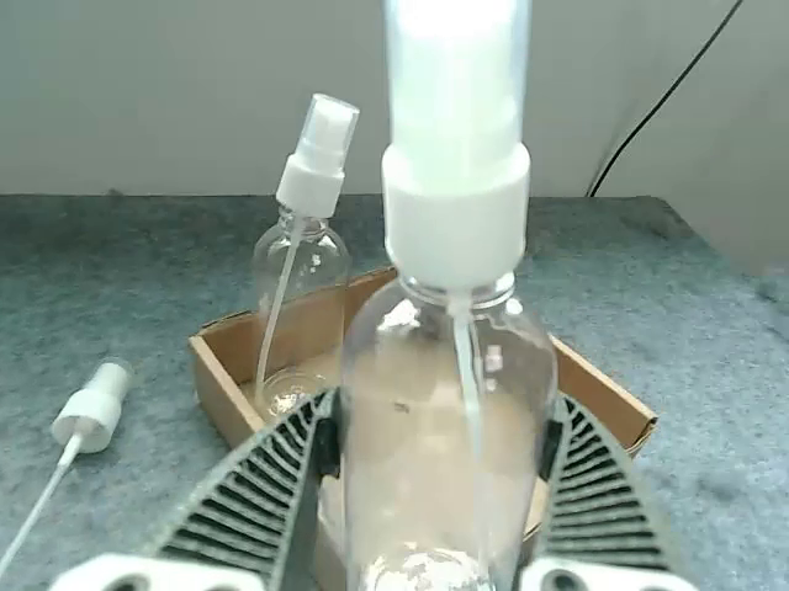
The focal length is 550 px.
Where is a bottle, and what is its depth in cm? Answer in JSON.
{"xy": [300, 259], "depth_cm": 21.9}
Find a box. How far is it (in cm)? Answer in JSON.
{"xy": [226, 345], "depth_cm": 26.6}
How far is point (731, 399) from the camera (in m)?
0.342
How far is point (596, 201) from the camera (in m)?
0.557
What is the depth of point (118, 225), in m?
0.384
